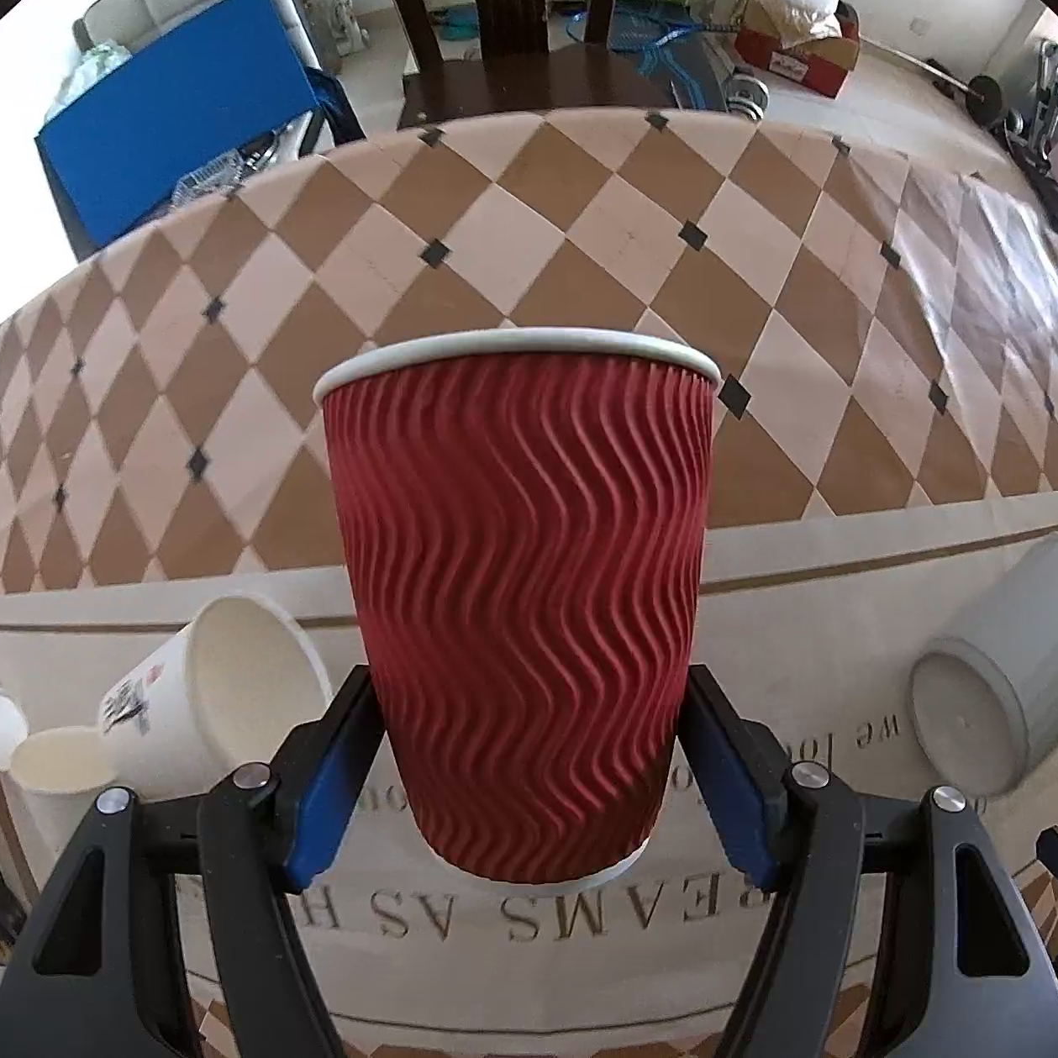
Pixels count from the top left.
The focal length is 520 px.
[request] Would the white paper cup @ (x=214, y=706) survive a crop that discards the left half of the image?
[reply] no
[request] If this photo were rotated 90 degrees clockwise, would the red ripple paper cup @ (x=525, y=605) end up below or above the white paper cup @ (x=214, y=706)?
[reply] below
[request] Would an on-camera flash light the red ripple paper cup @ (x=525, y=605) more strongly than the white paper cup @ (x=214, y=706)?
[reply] yes
